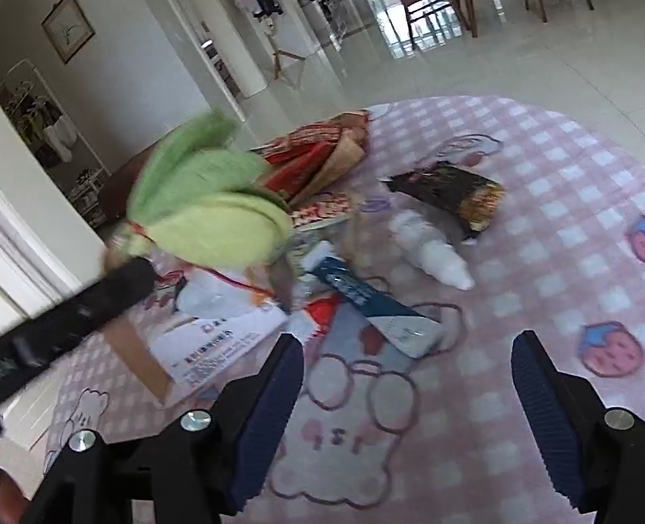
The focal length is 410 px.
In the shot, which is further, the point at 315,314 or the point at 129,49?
the point at 129,49

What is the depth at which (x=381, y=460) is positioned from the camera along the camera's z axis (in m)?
0.163

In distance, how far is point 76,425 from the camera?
0.327 metres

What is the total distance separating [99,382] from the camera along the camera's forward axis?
354mm

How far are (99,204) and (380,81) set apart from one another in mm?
2547

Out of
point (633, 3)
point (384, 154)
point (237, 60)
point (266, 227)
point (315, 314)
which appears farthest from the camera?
point (237, 60)

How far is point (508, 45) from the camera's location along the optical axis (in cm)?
205.7

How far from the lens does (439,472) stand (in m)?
0.145

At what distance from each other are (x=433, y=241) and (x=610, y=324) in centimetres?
10.3

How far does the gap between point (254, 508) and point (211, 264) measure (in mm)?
122

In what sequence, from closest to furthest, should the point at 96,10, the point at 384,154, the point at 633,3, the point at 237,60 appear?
the point at 384,154, the point at 633,3, the point at 96,10, the point at 237,60

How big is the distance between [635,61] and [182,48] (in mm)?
3011

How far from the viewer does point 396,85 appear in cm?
238.7

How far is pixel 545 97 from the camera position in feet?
4.968

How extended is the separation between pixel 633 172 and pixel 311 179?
0.243 meters

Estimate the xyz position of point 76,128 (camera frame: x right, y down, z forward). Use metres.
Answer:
(-2.309, -1.125, 3.142)

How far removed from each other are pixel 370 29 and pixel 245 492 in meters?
4.516

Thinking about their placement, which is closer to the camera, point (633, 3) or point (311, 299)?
point (311, 299)

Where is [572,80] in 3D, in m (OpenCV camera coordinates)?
(1.108, -0.833, 1.496)

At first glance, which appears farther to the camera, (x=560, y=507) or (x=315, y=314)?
(x=315, y=314)

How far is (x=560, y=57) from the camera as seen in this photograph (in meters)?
1.681

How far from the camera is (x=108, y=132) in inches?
123.99

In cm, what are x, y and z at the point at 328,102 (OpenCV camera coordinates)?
(1.4, -110.3, 275.0)
